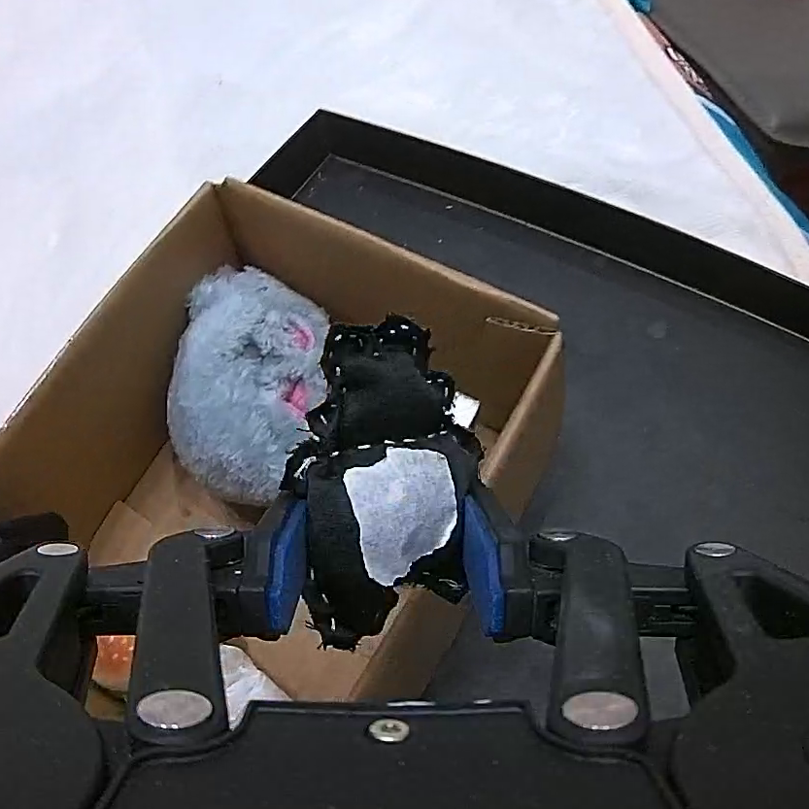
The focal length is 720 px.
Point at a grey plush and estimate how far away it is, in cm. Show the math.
Location: (249, 381)
Opposite edges: (223, 497), (272, 277)
Span in pixels = sqrt((272 - 223)^2 + (497 - 277)^2) = 225 px
True span ≈ 8.7 cm
Distance = focal length * true span / span in pixels = 720 * 8.7 / 225 = 27.8 cm
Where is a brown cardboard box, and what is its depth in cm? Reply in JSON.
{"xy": [86, 451], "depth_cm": 27.1}
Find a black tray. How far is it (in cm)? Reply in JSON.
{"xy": [734, 403], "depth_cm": 31.6}
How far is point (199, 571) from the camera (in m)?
0.085
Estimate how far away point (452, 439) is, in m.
0.136
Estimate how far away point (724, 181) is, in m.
0.384
